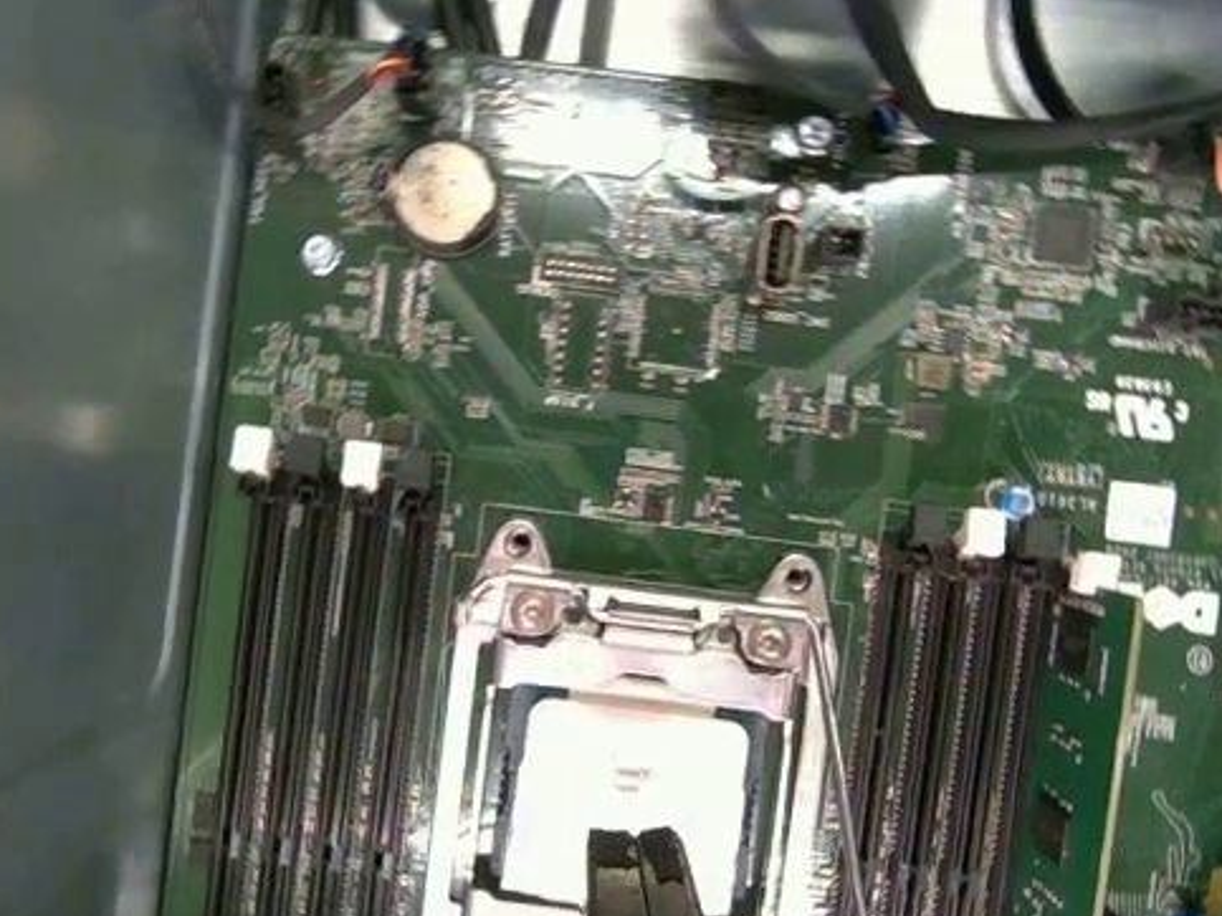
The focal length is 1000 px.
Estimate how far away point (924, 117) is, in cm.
18.1
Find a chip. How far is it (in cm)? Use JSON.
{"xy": [1066, 229], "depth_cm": 19.8}
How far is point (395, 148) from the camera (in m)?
0.20
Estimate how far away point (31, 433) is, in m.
0.14
